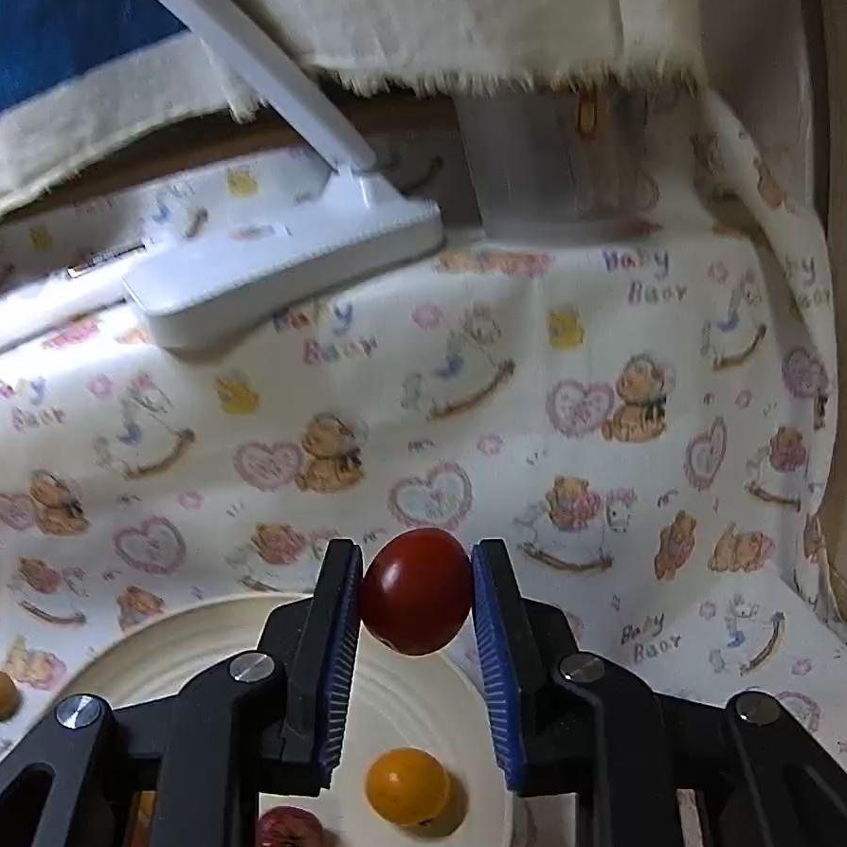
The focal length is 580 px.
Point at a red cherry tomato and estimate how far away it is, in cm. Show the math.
Position in the image: (418, 581)
Endpoints: (382, 641), (456, 539)
Apparent span = √((456 - 382)² + (641 - 539)²) = 126 px
True span ≈ 2.6 cm
Distance from the camera = focal length · true span / apparent span = 580 · 2.6 / 126 = 12.0 cm
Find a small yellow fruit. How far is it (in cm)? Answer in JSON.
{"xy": [407, 786], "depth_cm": 15.9}
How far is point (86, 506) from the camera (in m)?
0.233
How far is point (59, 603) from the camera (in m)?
0.253
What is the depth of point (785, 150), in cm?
21.9
